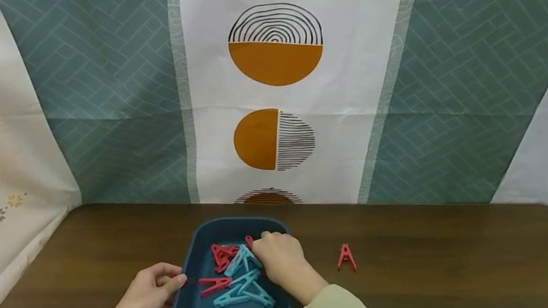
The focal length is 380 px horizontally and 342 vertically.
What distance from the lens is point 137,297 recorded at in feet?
1.61

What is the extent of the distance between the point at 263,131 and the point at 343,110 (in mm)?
146

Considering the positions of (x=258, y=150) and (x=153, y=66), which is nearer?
(x=153, y=66)

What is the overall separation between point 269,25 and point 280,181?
334 millimetres

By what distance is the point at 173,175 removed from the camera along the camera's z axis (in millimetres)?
771

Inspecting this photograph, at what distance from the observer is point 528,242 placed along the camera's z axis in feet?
2.25

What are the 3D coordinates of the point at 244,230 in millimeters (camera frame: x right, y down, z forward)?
(-54, 154, 701)

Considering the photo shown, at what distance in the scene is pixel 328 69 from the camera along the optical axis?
61.9 cm

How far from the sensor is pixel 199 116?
697 millimetres

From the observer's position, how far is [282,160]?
732 millimetres

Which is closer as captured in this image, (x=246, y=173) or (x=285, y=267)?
(x=285, y=267)

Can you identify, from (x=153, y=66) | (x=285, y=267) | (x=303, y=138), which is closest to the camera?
(x=285, y=267)

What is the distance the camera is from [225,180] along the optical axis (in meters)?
0.77

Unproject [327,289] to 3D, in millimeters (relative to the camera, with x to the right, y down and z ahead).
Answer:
(66, 186, 482)

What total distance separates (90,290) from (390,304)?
0.49 meters

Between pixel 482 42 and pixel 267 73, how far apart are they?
1.108 ft

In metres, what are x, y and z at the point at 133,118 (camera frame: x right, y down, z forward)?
(-0.243, -0.069, 0.654)

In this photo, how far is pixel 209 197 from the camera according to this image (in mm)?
804

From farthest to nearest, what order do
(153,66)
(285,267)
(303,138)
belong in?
(303,138) > (153,66) > (285,267)

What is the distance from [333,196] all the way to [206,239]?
0.27 meters

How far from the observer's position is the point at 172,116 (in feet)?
2.23

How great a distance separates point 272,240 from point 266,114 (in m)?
0.24
